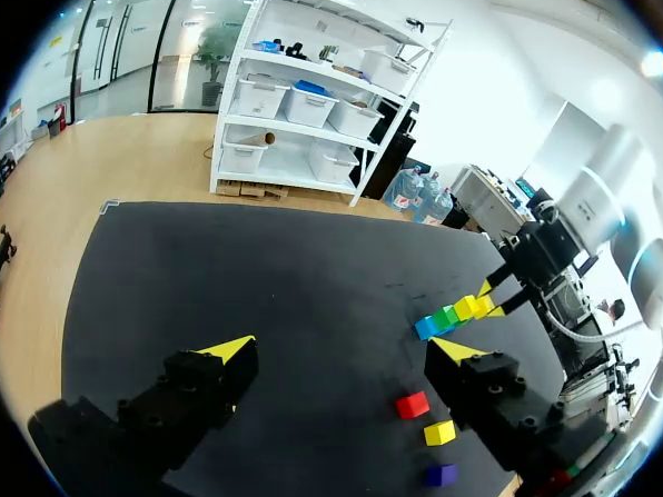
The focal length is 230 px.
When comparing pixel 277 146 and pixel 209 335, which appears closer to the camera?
pixel 209 335

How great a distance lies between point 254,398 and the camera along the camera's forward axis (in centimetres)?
20.9

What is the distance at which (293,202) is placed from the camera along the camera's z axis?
165.5 centimetres

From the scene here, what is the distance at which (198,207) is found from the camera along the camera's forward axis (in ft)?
1.190

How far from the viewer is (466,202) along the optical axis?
9.384 ft

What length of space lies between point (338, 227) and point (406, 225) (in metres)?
0.216

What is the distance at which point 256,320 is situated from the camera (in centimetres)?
27.5

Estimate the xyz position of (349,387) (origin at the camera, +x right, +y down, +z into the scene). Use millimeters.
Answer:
(22, 174, 257)

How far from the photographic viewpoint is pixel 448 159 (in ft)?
7.578

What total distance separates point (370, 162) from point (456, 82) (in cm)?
133.9

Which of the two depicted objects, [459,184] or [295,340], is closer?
[295,340]

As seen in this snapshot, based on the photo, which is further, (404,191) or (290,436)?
(404,191)

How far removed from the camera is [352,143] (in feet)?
4.864

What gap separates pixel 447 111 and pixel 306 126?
158.2 cm

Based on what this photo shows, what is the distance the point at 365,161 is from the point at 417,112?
2.173ft

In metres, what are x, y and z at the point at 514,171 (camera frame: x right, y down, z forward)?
(2.584, -1.124, 2.451)

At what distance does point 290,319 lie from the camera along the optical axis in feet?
0.970

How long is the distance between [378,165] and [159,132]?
7.363 ft

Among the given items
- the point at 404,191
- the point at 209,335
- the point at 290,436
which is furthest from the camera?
the point at 404,191

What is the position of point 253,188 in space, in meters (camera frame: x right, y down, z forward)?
(-0.542, -0.415, 1.518)

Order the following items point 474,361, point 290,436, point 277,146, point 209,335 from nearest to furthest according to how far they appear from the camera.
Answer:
point 474,361 → point 290,436 → point 209,335 → point 277,146

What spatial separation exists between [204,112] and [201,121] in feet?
1.155

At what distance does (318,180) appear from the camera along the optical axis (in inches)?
66.34
